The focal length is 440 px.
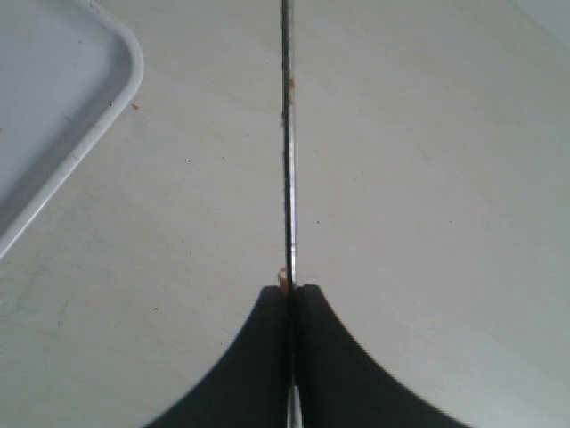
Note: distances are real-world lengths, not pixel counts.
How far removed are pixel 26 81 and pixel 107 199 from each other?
0.08 m

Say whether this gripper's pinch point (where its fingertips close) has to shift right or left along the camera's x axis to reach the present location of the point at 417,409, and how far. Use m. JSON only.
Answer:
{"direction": "right", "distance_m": 0.018}

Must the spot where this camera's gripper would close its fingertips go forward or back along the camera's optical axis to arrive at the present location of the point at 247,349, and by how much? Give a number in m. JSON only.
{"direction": "back", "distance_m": 0.035}

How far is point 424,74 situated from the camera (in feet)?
1.09

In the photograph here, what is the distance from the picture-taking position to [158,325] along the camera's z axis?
24.8cm

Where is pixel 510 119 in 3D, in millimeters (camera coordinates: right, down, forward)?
(181, -61, 353)

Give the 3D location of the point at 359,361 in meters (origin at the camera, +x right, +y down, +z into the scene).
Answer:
(0.014, 0.030, 0.079)

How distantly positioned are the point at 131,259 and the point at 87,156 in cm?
6.3

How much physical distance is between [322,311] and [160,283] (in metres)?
0.17

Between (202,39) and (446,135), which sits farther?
(446,135)

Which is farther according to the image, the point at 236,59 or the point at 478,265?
the point at 478,265

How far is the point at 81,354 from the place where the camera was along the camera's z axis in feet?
0.77

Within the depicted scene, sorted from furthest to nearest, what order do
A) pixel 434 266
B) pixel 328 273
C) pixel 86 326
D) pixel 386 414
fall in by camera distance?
pixel 434 266 → pixel 328 273 → pixel 86 326 → pixel 386 414

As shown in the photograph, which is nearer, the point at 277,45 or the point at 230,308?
the point at 230,308

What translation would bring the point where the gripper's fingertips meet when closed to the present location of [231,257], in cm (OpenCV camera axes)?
(-3.3, 0.3, 14.7)

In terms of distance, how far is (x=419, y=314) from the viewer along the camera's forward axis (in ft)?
0.99

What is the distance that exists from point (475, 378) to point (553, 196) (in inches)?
6.23

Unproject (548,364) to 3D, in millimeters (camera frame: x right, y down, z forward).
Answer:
(196, 124, 328)

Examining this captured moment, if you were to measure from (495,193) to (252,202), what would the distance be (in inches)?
7.54

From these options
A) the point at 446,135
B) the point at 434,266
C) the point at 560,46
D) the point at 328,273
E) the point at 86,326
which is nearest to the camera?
the point at 86,326

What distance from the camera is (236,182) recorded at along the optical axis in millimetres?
274

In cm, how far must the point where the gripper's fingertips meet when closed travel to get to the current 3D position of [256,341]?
3.3

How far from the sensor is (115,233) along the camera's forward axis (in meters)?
0.25

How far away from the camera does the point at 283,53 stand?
29.3 cm

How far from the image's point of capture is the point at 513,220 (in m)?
0.34

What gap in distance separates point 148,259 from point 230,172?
7.1 cm

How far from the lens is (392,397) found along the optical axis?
67 millimetres
